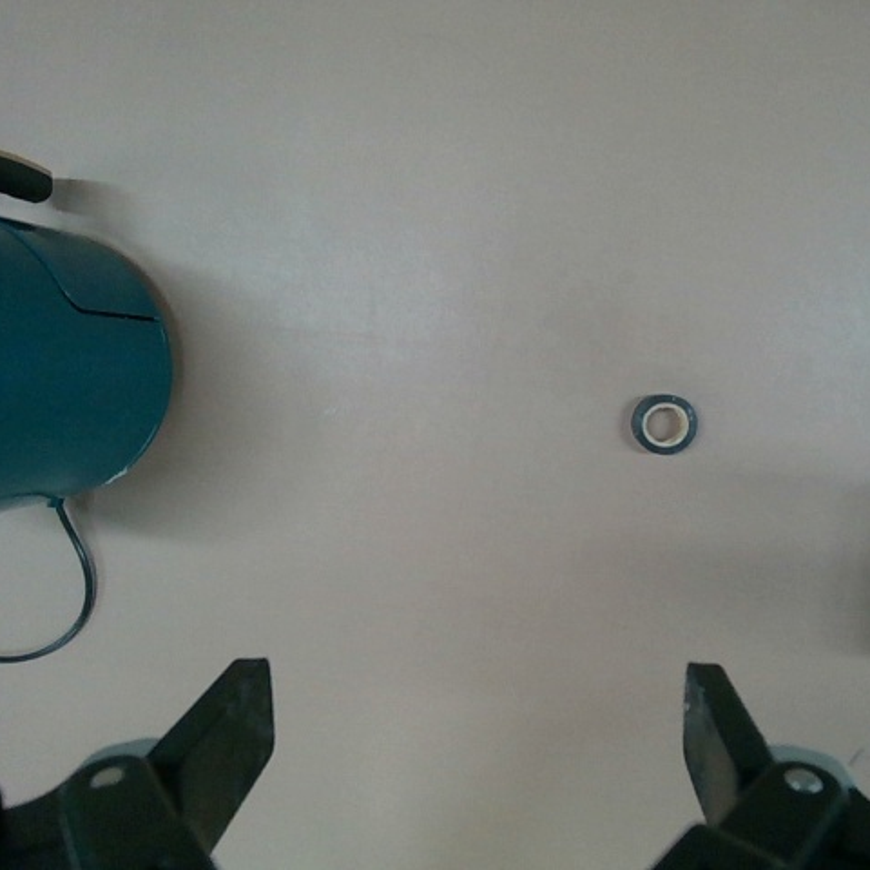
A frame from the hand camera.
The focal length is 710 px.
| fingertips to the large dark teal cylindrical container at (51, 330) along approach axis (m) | 0.31 |
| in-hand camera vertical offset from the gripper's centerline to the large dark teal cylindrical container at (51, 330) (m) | 0.11 up |
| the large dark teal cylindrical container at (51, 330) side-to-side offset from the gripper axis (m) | 0.30 left |
